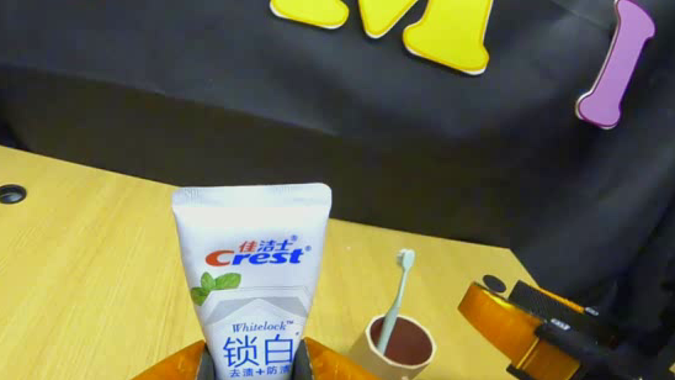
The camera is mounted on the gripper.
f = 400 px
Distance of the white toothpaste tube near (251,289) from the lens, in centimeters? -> Looks like 11cm.
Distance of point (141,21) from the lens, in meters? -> 0.51m, roughly.
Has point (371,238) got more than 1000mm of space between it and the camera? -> no
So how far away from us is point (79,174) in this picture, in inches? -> Estimated at 24in.
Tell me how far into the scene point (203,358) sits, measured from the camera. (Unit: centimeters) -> Its depth is about 12cm.
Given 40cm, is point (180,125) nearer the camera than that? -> no
